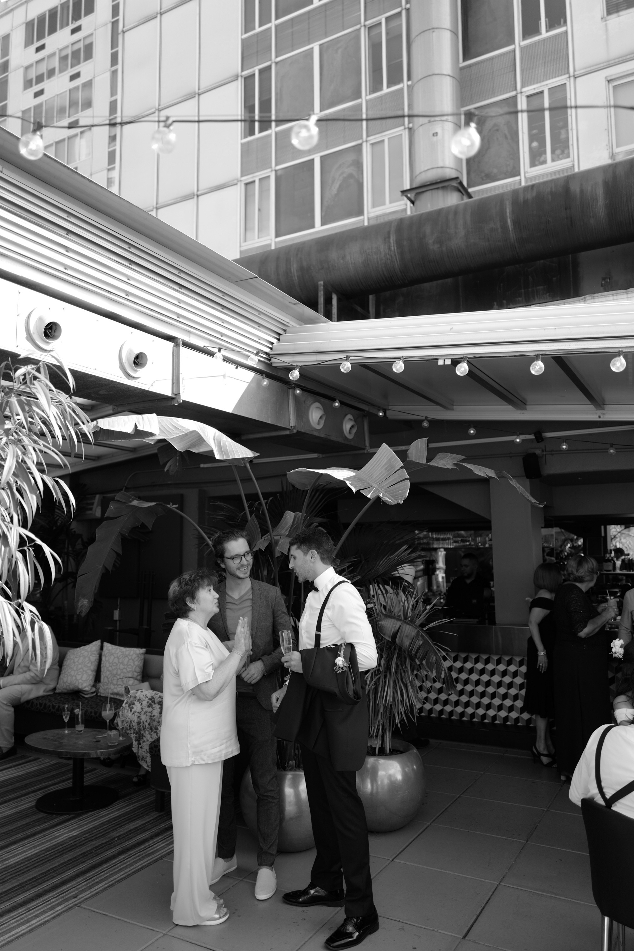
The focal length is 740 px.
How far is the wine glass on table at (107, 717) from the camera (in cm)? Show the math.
Edges: (111, 703), (105, 736)
True size ≈ 23.8 cm
Size in pixels = √((111 − 105)² + (736 − 703)²) = 34 px
Distance = focal length × true size / size in pixels = 740 × 23.8 / 34 = 518.0 cm
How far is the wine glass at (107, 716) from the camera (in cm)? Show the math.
Edges: (110, 697), (104, 733)
True size ≈ 25.9 cm
Size in pixels = √((110 − 104)² + (733 − 697)²) = 36 px
Distance = focal length × true size / size in pixels = 740 × 25.9 / 36 = 532.4 cm
